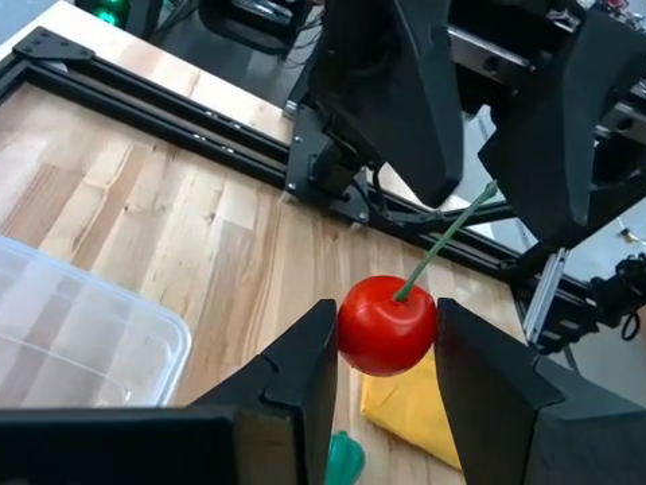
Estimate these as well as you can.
### At what distance from the camera does the spot at pixel (x=119, y=90) appear?
54.5 centimeters.

### At what distance from the camera does the spot at pixel (x=46, y=53) appear?
50.5 centimeters.

### At what distance from the camera does the spot at pixel (x=395, y=286) appear?
10.2 centimeters.

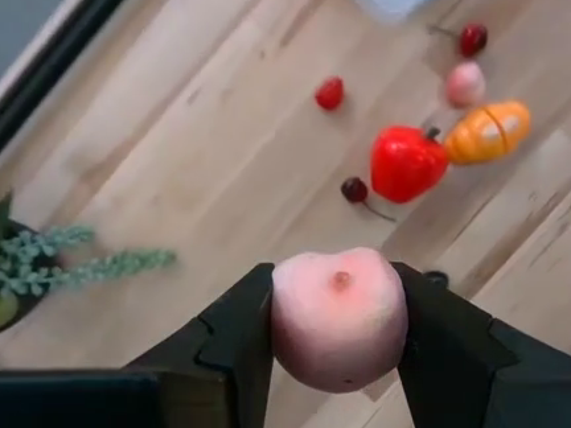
### At what distance from the camera does the spot at pixel (x=283, y=359) appear?
9.2 centimeters.

### At what distance from the camera does the spot at pixel (x=64, y=357) appear?
39.5 centimeters.

### At what distance from the camera does the spot at pixel (x=140, y=163) appear?
38.5 centimeters.

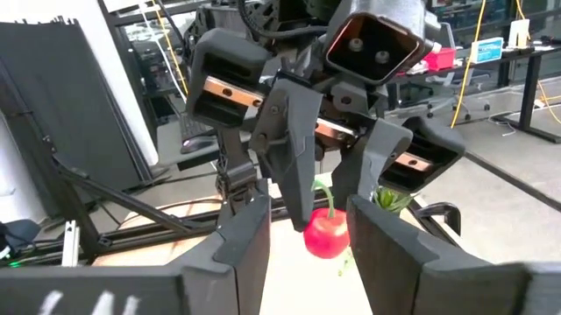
### At what distance from the camera does the spot at pixel (x=138, y=61) appear?
347.4 centimeters.

### At what distance from the camera does the spot at pixel (x=410, y=227) appear?
7.6 centimeters.

### At what distance from the camera does the spot at pixel (x=19, y=113) appear?
53.9 centimeters.

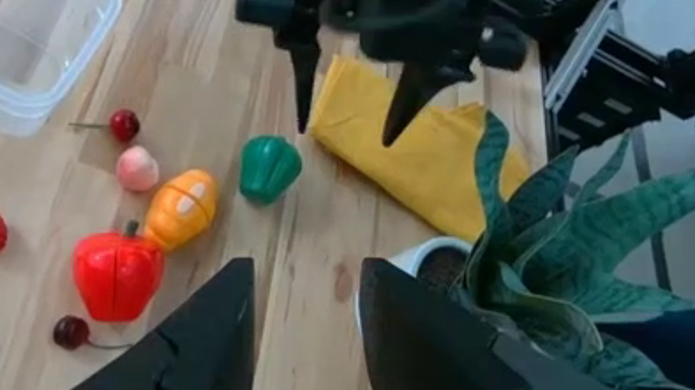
### At what distance from the camera does the spot at pixel (x=501, y=52) appear?
33.5 centimeters.

### At what distance from the camera does the spot at pixel (x=455, y=112) appear?
62.5 centimeters.

### At what distance from the camera does the spot at pixel (x=517, y=149) appear?
67.4 centimeters.

